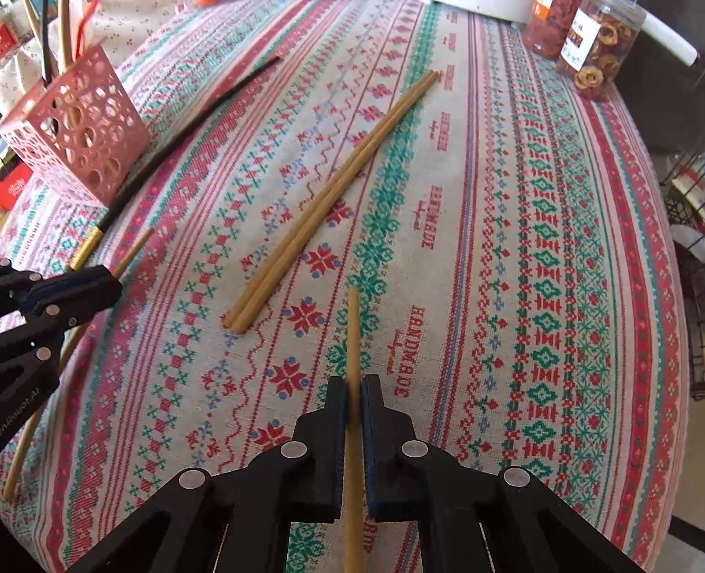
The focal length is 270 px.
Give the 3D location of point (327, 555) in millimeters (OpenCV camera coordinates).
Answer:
(-11, 111, 106)

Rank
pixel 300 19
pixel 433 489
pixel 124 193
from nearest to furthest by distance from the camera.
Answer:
pixel 433 489 < pixel 124 193 < pixel 300 19

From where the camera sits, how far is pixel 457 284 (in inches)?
5.94

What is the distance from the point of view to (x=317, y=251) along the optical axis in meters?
0.158

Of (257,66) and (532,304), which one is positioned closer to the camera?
(532,304)

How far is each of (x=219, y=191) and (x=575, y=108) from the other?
0.975 ft

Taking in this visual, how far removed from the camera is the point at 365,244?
0.160m

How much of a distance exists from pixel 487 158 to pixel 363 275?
11.2 centimetres

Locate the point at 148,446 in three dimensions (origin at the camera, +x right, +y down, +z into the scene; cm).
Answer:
(-10.2, 7.5, 12.5)

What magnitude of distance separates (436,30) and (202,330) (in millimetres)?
339

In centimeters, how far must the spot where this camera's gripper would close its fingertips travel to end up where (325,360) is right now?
1.9

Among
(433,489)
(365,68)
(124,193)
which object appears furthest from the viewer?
(365,68)

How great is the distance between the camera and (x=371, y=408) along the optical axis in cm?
9.9

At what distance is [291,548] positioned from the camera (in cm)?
10.7

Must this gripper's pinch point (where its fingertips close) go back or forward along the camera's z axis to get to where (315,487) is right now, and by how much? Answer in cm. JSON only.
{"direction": "back", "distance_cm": 6.1}

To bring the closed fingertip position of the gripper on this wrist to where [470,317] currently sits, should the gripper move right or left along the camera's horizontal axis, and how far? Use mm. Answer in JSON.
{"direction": "right", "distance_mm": 53}

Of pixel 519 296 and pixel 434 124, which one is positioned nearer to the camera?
pixel 519 296

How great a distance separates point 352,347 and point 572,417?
0.113 m

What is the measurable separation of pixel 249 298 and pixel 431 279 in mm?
87

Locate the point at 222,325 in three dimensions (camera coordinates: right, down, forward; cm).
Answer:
(-6.3, 1.4, 14.7)

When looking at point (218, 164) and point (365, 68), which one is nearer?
point (218, 164)

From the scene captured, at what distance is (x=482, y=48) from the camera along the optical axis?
0.749ft

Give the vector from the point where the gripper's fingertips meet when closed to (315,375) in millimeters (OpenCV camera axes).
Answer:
(-18, -2, 9)

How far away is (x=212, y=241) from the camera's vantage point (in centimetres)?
16.3

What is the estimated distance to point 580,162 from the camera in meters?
0.179

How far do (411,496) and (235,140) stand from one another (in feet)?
0.707

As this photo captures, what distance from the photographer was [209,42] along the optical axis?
243mm
